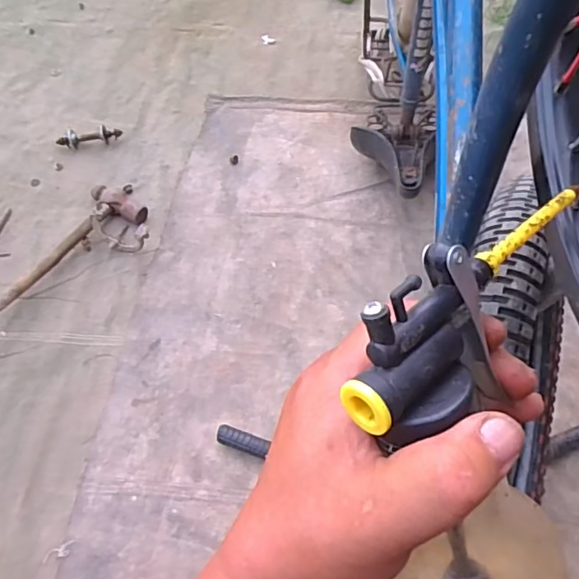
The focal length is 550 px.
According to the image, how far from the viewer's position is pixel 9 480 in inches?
32.21

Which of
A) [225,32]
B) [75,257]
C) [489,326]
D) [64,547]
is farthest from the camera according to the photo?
[225,32]

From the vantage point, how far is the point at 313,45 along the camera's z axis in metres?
1.293

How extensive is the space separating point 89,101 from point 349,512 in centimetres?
124.4

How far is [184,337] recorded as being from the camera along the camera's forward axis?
929mm

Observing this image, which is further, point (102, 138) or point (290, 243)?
point (102, 138)

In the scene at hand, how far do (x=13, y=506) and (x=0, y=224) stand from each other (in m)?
0.530

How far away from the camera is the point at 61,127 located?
118.2 cm

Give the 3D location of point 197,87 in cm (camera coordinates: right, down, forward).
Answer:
(-20.8, -46.0, 124.0)

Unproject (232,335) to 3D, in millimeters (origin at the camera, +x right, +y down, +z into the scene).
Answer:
(-96, 78, 918)

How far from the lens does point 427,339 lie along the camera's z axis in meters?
0.192

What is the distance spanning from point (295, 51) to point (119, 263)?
0.662m

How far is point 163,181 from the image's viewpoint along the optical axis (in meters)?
1.117

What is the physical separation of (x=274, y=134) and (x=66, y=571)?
87.5 centimetres

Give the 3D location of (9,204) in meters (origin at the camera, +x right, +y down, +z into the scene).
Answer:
(-0.557, -0.170, 1.097)

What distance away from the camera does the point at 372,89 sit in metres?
1.080

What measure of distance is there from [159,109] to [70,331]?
0.542 m

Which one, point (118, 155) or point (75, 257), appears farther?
point (118, 155)

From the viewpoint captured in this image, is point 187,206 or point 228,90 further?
point 228,90

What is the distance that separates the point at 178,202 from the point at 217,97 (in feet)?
0.973

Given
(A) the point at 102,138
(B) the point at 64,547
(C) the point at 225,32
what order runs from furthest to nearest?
(C) the point at 225,32, (A) the point at 102,138, (B) the point at 64,547

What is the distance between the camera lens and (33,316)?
3.155 ft

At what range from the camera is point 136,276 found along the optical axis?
3.279 feet
